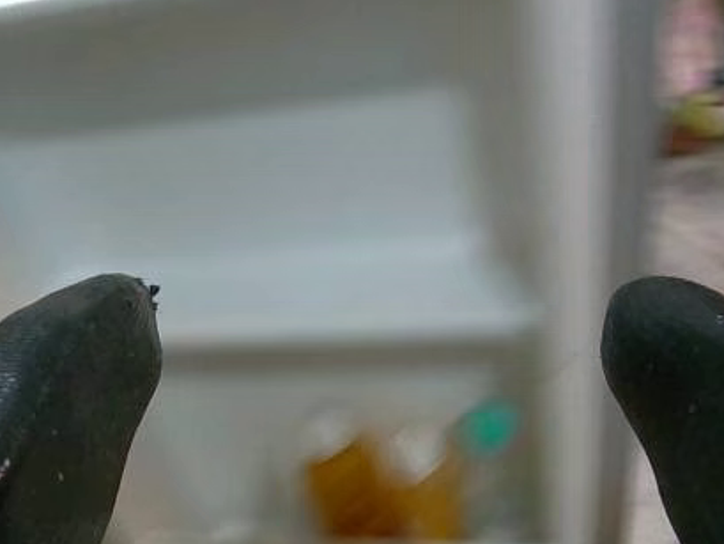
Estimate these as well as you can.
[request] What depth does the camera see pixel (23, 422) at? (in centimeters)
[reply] 6.3 cm
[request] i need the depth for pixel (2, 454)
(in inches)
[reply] 2.4 in
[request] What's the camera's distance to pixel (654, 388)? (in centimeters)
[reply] 9.1 cm
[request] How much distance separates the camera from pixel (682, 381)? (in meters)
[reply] 0.085 m
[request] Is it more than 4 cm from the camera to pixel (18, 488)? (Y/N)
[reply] Y
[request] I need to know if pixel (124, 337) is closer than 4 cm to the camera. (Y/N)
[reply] N
